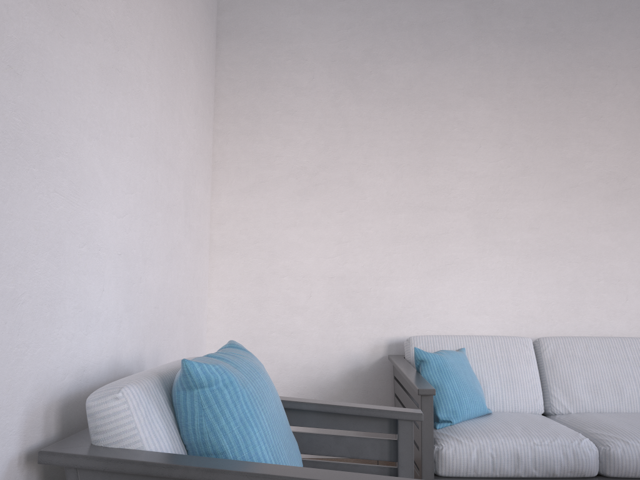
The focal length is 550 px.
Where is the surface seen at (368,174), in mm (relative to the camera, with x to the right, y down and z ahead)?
(274, -370, 3138)

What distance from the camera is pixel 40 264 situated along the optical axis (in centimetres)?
114

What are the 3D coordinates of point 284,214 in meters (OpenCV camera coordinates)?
(-0.20, -0.14, 3.10)

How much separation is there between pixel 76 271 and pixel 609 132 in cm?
301

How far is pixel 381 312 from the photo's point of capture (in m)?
3.06

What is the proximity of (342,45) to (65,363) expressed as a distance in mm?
2513

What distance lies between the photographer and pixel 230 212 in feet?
10.2

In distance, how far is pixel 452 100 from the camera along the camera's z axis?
3196 mm

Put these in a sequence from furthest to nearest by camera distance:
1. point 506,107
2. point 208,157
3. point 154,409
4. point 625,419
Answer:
point 506,107, point 208,157, point 625,419, point 154,409

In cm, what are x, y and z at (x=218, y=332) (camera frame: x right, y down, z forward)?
(-55, 51, 302)

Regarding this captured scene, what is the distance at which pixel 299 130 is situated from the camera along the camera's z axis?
3156 millimetres

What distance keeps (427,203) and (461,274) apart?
1.44 ft

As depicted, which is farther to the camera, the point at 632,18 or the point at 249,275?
the point at 632,18

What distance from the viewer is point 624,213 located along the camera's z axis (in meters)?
3.15

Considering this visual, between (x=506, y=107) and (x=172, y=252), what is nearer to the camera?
(x=172, y=252)

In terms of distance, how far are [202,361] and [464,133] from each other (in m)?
2.38

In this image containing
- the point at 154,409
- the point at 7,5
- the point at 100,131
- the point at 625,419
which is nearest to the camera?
the point at 7,5

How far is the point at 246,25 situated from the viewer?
322cm

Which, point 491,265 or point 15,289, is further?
point 491,265

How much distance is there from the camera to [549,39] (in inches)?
128

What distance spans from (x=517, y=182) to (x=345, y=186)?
979 millimetres

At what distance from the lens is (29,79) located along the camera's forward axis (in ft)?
3.55

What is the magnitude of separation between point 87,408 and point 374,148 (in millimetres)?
2341
